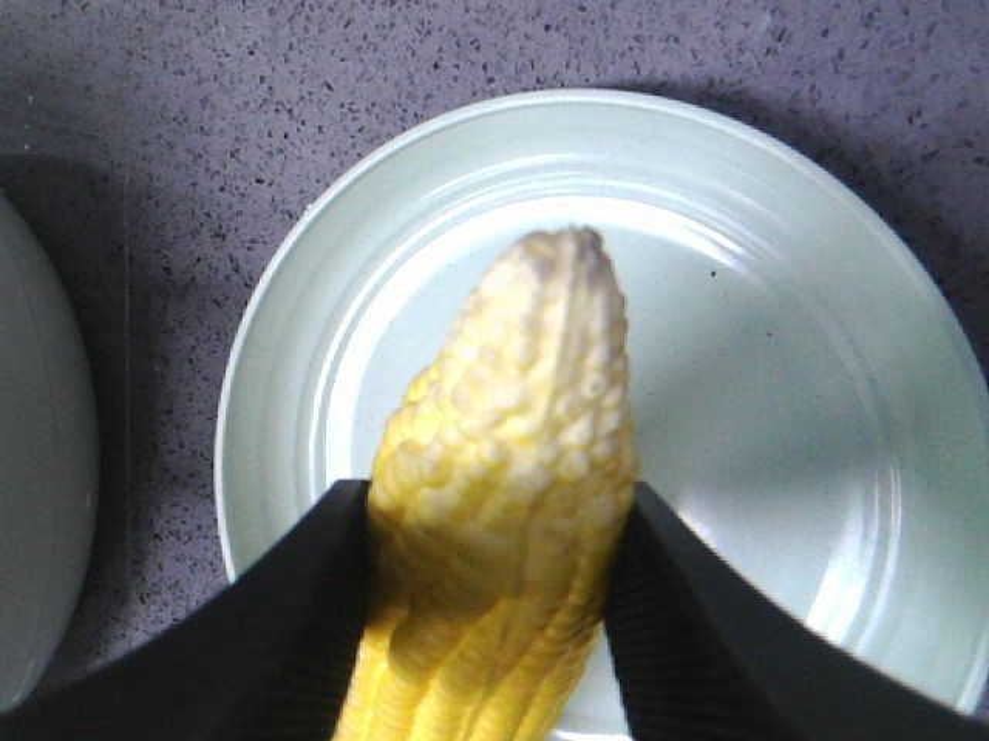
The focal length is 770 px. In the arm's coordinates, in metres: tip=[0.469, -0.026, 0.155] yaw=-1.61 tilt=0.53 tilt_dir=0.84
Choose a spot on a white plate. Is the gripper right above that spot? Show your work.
White plate: pixel (808, 389)
Where the gripper would land: (496, 539)
Offset right in the image ≈ 0.043 m
Offset up in the image ≈ 0.020 m
Image right, in the arm's axes = (cos(yaw), sin(yaw)) = (cos(-1.61), sin(-1.61)) = (-0.039, -0.999)
Image up, in the arm's axes = (-sin(yaw), cos(yaw)) = (0.999, -0.039)
Move = offset right × image right + offset up × image up = 0.043 × (-0.039, -0.999) + 0.020 × (0.999, -0.039) = (0.018, -0.044) m
Goal = tip + move = (0.469, -0.026) + (0.018, -0.044) = (0.487, -0.070) m
Length of the move = √(0.018² + (-0.044)²) = 0.048 m
Lined up (within 0.02 m)? 0.048 ≥ 0.02, so no
